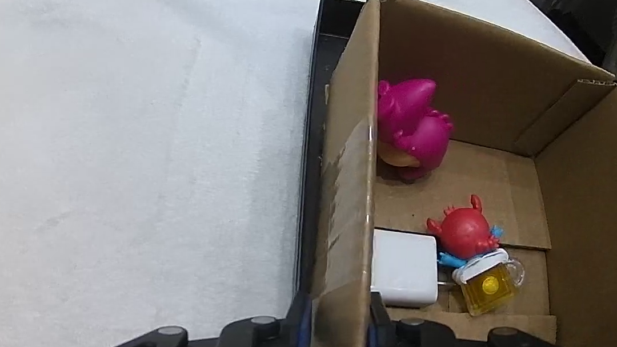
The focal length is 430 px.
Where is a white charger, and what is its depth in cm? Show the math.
Location: (405, 259)
Opposite edges: (403, 306), (406, 232)
Apparent span = sqrt((406 - 403)^2 + (306 - 232)^2) = 74 px
Real span ≈ 3.6 cm
Depth = focal length * real span / apparent span = 430 * 3.6 / 74 = 20.9 cm
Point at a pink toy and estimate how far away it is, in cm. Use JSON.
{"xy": [415, 133], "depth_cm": 20.4}
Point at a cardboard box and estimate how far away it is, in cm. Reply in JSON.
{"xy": [544, 140], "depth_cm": 24.9}
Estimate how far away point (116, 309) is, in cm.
17.4
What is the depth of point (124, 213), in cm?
19.4
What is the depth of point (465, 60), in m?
0.194
